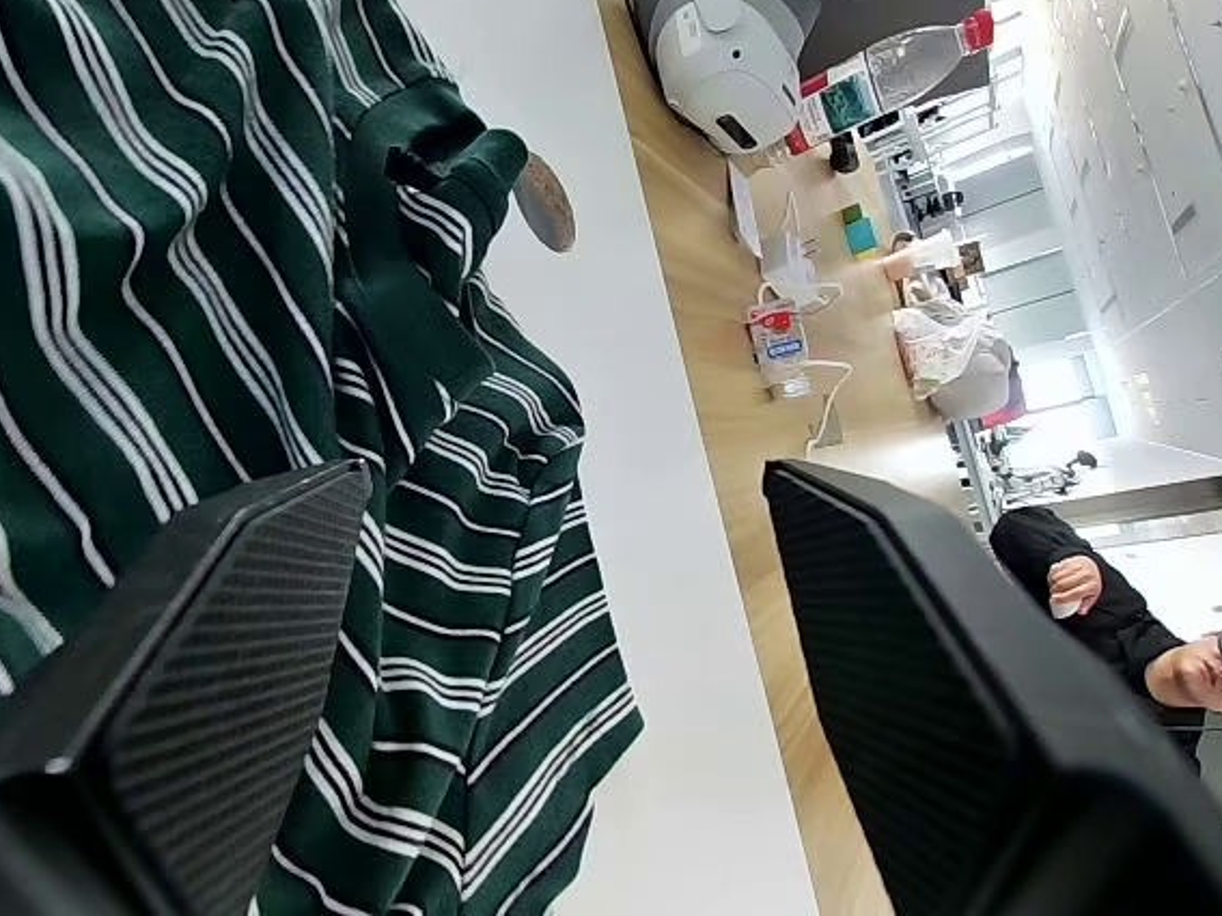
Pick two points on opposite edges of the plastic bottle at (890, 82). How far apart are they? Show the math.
Physical span ≈ 6.6 cm
Opposite edges: (873, 44), (901, 107)
Span in pixels = √((901 - 873)² + (107 - 44)²) = 69 px
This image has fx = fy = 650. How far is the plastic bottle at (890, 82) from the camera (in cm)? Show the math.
Distance = focal length × physical span / span in pixels = 650 × 6.6 / 69 = 62.2 cm
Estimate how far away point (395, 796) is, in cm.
16.1
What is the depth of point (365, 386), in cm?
18.5
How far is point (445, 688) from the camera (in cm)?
18.1
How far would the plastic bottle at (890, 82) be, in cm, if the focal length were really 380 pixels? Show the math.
Distance = focal length × physical span / span in pixels = 380 × 6.6 / 69 = 36.3 cm
